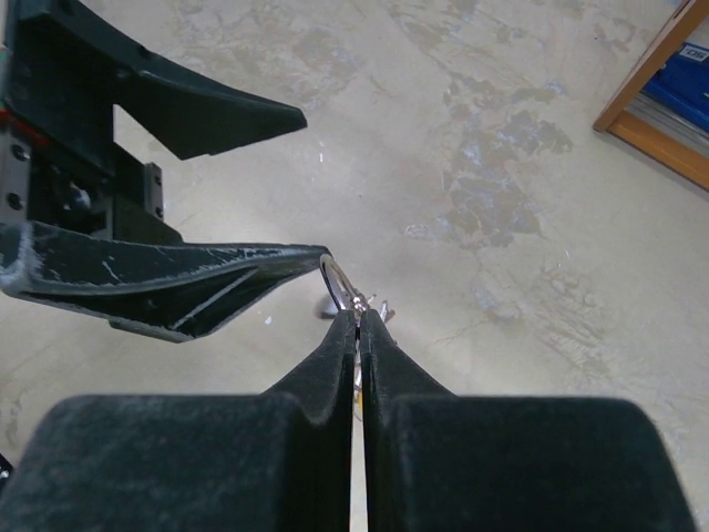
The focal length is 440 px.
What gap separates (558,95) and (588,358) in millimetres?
240

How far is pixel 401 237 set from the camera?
0.385m

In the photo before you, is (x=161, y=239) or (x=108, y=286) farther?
(x=161, y=239)

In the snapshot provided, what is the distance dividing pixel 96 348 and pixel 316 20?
0.380 meters

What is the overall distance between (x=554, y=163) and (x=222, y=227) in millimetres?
307

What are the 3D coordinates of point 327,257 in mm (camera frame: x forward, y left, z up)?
(209, 17, 7)

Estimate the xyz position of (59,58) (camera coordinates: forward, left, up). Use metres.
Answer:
(0.177, 0.125, 0.088)

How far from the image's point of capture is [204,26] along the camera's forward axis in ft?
1.471

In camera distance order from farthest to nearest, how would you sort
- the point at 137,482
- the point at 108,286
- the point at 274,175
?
the point at 274,175 → the point at 108,286 → the point at 137,482

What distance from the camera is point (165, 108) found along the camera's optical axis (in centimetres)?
21.0

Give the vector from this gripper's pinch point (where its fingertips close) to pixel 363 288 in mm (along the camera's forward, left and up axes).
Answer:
(229, -3, 1)

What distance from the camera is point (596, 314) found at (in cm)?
35.9

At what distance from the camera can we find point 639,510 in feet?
0.095

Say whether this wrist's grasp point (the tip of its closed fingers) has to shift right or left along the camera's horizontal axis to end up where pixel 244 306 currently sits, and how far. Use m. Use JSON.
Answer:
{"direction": "left", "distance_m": 0.056}

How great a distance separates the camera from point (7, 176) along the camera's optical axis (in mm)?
147

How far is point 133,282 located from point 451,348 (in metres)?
0.268

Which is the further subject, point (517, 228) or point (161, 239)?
point (517, 228)

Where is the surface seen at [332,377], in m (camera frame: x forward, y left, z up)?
(0.088, 0.006, -0.021)

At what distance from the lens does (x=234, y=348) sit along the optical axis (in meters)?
0.376

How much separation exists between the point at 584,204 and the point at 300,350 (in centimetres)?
27.8

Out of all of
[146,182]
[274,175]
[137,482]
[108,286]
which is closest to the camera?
[137,482]

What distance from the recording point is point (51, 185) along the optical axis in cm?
17.5

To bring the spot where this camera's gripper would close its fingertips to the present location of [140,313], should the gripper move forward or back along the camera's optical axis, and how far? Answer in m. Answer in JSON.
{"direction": "forward", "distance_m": 0.025}

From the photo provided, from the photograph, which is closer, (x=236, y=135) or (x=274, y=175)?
(x=236, y=135)

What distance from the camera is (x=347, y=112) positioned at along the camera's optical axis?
41.5cm

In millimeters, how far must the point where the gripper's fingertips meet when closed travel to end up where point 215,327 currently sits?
93

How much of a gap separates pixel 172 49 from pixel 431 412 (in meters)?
0.518
